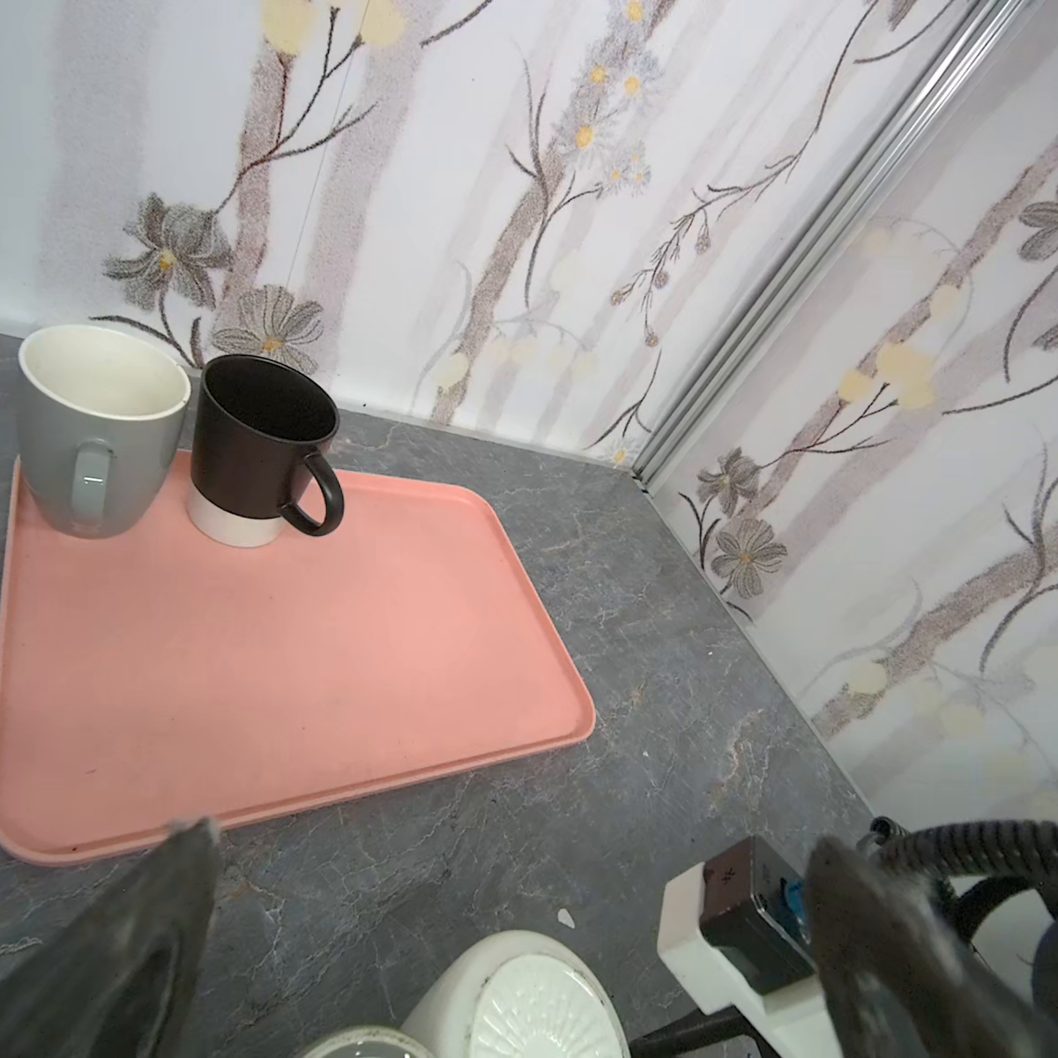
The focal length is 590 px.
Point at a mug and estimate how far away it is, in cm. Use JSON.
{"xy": [92, 468], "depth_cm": 29.8}
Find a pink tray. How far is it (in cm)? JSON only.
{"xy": [297, 674], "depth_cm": 38.0}
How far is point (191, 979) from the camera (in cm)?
9.0
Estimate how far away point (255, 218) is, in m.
0.52
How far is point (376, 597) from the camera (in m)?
0.46
